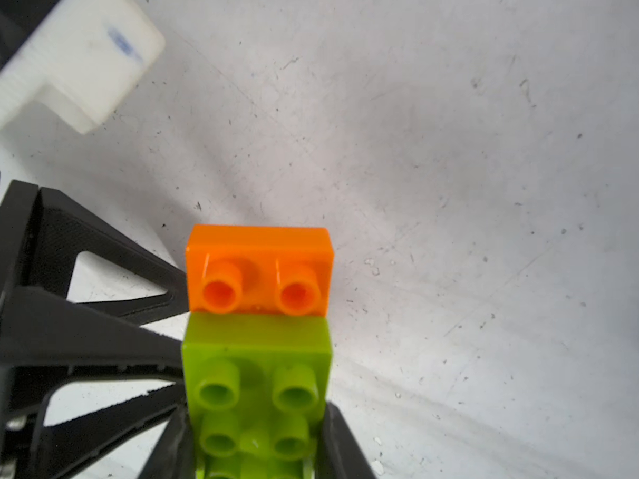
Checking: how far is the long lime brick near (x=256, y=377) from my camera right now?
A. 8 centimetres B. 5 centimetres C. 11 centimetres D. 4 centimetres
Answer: A
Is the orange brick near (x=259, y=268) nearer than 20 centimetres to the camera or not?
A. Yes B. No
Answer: A
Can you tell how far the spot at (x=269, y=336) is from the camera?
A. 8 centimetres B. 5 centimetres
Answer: A
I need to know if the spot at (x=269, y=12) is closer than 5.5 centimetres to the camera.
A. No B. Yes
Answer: A
